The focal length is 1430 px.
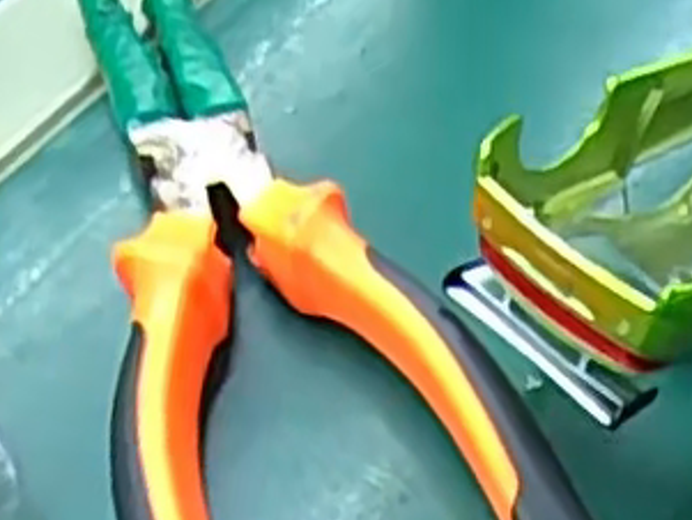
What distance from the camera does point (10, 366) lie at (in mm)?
290

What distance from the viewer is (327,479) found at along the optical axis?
0.265m

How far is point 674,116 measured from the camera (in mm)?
288

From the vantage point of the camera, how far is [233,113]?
0.308m

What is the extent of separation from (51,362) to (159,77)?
6.6cm

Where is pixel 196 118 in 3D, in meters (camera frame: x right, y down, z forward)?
(-0.031, -0.030, 0.307)

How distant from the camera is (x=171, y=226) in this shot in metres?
0.280

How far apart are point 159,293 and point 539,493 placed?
0.267 feet

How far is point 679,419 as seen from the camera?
0.268m

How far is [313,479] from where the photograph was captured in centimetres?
26.5

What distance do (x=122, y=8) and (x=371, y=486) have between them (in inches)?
5.42

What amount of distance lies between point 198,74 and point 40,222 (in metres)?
0.047

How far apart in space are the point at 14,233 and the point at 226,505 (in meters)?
0.085

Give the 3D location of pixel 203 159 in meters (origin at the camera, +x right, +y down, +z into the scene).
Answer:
(-0.029, -0.021, 0.299)

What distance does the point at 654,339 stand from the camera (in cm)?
22.9

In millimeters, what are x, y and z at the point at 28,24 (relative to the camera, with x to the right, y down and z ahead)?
(-75, -56, 349)

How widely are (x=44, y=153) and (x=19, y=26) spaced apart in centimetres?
4.1

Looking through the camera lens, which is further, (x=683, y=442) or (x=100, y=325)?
(x=100, y=325)

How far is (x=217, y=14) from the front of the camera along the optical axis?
1.180 ft

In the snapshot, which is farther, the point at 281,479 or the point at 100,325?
the point at 100,325
